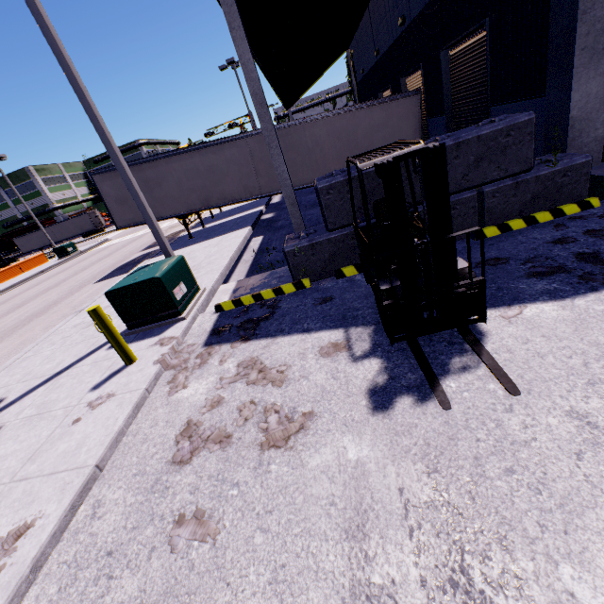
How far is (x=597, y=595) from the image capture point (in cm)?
167

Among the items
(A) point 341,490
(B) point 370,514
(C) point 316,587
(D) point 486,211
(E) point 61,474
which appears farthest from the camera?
(D) point 486,211

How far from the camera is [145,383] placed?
475 cm

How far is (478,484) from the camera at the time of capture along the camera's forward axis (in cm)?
230

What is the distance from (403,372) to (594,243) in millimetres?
3794

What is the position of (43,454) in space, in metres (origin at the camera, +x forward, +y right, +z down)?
(4.00, -3.42, 2.02)

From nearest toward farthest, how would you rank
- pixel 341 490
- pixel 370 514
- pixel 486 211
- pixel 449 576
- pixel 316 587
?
1. pixel 449 576
2. pixel 316 587
3. pixel 370 514
4. pixel 341 490
5. pixel 486 211

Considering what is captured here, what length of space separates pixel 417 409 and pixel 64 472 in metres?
4.13

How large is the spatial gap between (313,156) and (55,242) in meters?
56.2

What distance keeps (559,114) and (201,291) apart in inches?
337

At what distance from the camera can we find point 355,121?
43.0 feet

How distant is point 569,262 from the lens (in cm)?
434

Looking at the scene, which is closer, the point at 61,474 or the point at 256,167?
the point at 61,474

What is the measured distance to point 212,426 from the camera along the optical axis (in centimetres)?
371

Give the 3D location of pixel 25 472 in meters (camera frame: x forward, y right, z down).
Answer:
(3.81, -3.49, 2.15)

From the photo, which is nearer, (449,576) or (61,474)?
(449,576)

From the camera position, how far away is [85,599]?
96.4 inches

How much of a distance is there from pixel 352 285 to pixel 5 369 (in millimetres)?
8476

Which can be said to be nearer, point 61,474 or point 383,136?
point 61,474

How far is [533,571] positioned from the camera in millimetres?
1822

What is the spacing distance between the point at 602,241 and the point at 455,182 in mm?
2397

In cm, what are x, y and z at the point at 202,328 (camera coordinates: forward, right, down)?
(620, -204, 55)

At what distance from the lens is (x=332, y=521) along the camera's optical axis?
2391 millimetres
